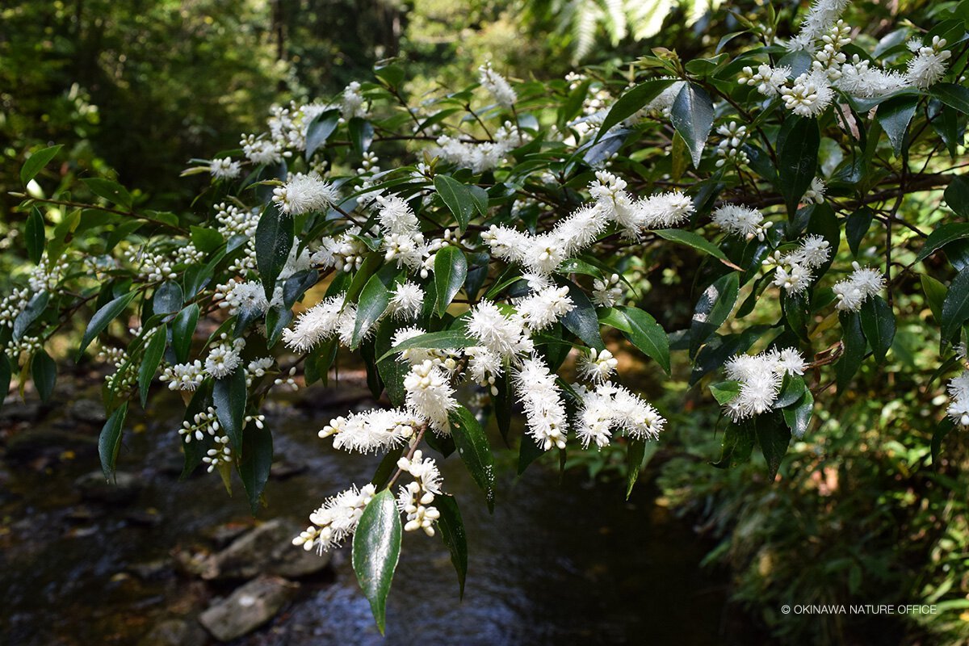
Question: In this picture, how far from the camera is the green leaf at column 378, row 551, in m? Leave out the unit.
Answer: 0.389

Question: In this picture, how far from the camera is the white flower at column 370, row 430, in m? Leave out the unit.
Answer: 0.443

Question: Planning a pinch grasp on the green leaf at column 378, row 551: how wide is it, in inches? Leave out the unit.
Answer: 0.8

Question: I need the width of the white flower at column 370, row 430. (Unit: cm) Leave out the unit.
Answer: 2.1

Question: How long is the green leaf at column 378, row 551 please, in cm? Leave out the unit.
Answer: 6.5

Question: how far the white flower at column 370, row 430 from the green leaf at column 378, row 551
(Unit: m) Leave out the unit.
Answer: 0.073

